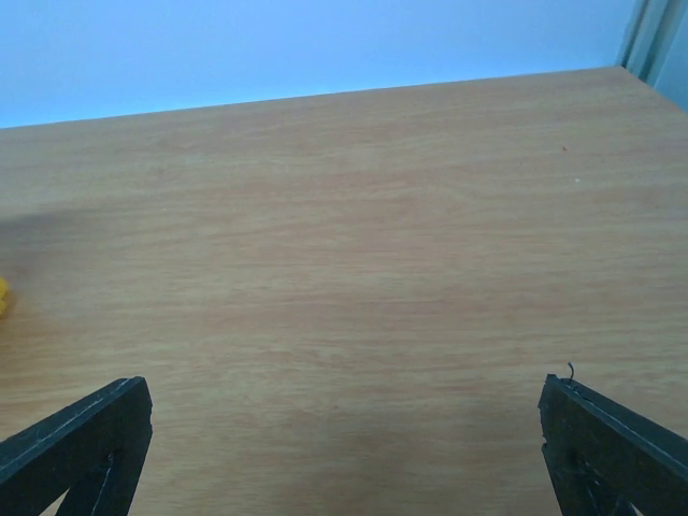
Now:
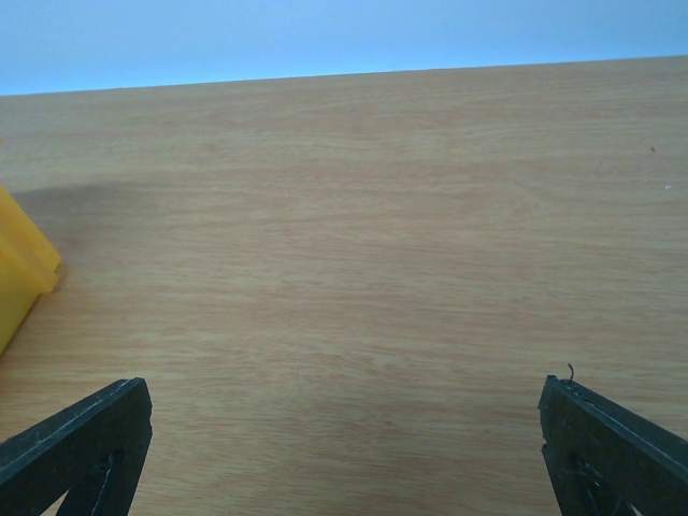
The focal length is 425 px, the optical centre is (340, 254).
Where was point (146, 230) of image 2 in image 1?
[97, 253]
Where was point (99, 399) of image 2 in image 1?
on the gripper
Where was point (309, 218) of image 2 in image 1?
[256, 230]
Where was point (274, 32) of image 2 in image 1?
[218, 62]
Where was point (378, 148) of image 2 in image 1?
[321, 163]
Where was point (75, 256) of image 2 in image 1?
[23, 283]
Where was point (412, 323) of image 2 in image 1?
[355, 316]
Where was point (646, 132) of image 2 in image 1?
[559, 135]
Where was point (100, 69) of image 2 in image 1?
[45, 103]
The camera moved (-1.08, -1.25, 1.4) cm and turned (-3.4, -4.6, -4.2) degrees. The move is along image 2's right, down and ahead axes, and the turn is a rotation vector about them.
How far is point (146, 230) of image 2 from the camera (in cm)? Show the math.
In image 1: (97, 253)
Lens distortion: small
With the camera's turn undone = (97, 253) rotated by (3.4, 4.6, 4.2) degrees = (141, 212)
Disparity in y = 212 − 230 = -18 px
Pixels from centre = 212 − 254 = -42 px
Depth = (focal length × move down − pixels from centre × move ahead) / disparity = (425 × (-1.25) − (-42) × 1.4) / (-18) = (-531.25 − (-58.8)) / (-18) = -472.45 / (-18) = 26.2 cm
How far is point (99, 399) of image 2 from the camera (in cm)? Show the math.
In image 1: it moves with the camera, so can't triangulate
Estimated depth ≈ 8.2 cm
